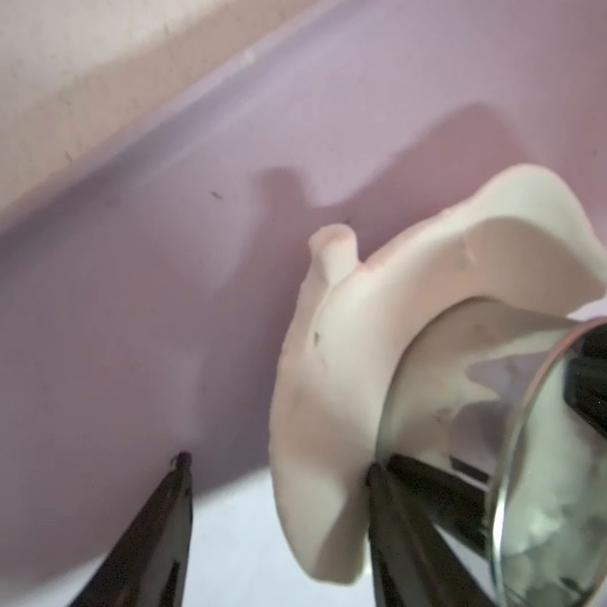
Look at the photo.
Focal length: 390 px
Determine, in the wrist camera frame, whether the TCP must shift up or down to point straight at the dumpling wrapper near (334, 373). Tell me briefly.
In the picture, up.

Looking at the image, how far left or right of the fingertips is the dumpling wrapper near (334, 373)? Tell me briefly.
0.5 inches to the right or so.

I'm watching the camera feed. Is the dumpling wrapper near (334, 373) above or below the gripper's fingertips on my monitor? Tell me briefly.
The dumpling wrapper near (334, 373) appears above the gripper's fingertips in the photo.

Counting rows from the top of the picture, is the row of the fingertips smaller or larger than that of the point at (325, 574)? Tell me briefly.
The row number is smaller for the fingertips.

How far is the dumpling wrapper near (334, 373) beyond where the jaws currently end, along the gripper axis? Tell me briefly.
Roughly 0.3 inches ahead of the tips.

